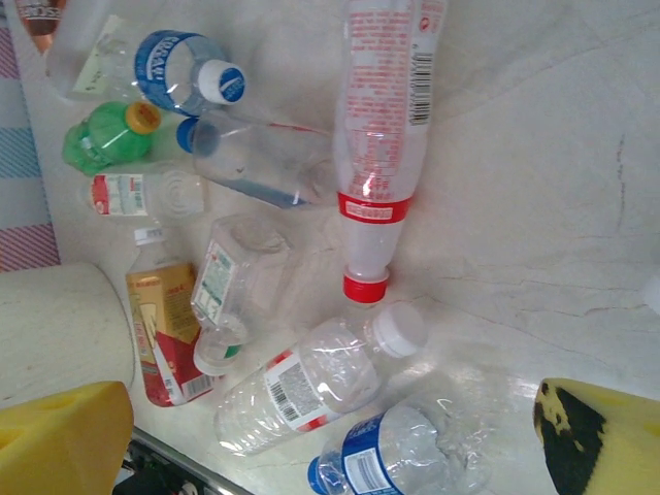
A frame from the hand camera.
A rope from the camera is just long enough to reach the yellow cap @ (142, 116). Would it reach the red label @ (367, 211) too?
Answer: yes
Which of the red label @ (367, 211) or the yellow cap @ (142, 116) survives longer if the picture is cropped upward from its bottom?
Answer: the yellow cap
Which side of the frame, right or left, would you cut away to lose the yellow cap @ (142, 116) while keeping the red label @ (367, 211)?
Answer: left
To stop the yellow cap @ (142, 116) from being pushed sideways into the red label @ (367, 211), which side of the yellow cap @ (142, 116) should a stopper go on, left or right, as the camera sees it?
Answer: right
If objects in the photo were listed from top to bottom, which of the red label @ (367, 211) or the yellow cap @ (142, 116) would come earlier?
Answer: the yellow cap
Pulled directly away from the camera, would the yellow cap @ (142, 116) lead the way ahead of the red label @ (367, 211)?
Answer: yes
